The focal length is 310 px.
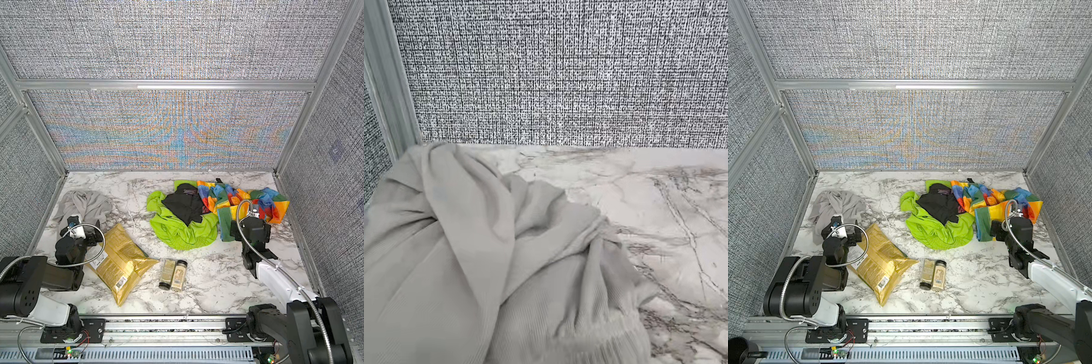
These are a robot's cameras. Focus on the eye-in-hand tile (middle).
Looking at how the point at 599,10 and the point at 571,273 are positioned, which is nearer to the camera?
the point at 571,273

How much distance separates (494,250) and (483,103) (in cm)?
38.9

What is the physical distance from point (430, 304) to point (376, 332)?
2.6cm

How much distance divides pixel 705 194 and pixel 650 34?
0.227 meters

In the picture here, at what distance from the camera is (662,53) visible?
456mm

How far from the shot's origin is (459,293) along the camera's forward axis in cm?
14.7

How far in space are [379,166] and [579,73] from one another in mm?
338

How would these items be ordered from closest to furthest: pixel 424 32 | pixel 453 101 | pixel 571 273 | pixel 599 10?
pixel 571 273 → pixel 599 10 → pixel 424 32 → pixel 453 101

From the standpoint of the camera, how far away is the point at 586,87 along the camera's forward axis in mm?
484

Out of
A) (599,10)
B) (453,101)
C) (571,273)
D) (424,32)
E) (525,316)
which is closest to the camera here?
(525,316)

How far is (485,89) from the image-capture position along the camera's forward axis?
50.0 cm

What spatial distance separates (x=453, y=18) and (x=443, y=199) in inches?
14.61

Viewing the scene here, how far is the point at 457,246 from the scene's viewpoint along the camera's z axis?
0.516 ft

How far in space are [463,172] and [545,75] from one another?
33.0 centimetres

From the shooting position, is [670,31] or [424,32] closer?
[670,31]

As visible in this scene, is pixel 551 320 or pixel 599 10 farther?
pixel 599 10

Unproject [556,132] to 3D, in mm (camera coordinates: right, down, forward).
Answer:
(18, -72, 510)

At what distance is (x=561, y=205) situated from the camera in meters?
0.239

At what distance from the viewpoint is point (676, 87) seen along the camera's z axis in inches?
18.55

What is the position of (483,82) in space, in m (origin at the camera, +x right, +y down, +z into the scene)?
(-0.097, -0.143, 0.496)

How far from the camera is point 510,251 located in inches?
6.29

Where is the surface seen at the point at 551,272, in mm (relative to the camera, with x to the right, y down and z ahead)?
(3, 49, 175)

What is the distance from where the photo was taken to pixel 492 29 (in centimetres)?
46.4
